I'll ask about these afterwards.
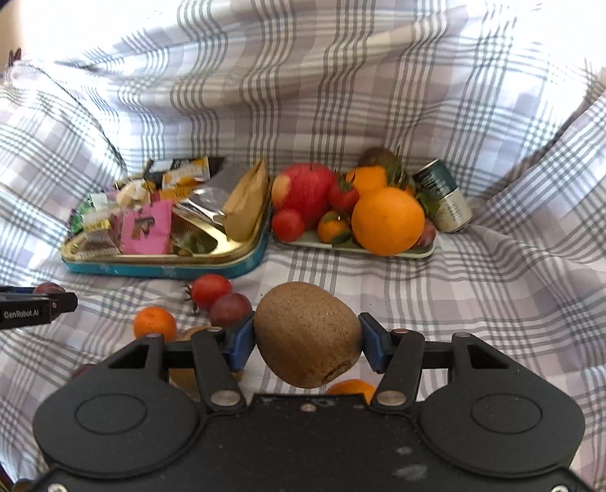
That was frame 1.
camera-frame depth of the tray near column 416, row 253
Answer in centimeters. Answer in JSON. {"value_cm": 29.2}
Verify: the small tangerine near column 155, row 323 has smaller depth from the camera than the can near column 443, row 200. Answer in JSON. {"value": true}
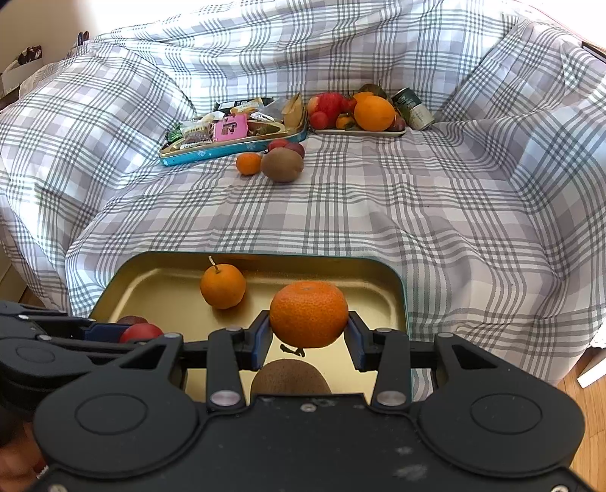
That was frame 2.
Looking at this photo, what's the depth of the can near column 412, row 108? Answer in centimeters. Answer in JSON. {"value_cm": 51.8}
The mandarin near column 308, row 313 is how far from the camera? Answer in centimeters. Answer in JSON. {"value_cm": 12.6}
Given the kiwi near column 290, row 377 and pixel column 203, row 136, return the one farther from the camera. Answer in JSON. {"value": "pixel column 203, row 136"}
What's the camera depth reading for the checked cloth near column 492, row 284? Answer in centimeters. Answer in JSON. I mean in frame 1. {"value_cm": 26.7}
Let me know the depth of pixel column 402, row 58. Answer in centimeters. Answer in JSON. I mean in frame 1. {"value_cm": 27.3}
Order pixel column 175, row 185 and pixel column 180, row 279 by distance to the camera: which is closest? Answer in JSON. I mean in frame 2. {"value": "pixel column 180, row 279"}
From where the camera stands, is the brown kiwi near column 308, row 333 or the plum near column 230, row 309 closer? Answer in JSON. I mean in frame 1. {"value": "brown kiwi"}
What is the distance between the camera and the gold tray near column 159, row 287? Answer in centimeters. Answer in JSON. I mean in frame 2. {"value_cm": 29.6}
